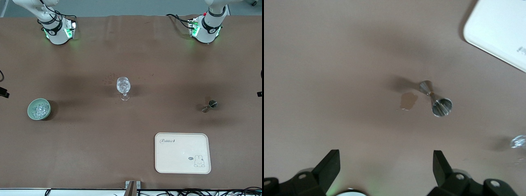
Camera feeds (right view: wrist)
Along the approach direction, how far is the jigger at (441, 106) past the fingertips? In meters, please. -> 0.203 m
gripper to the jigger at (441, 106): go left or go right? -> right
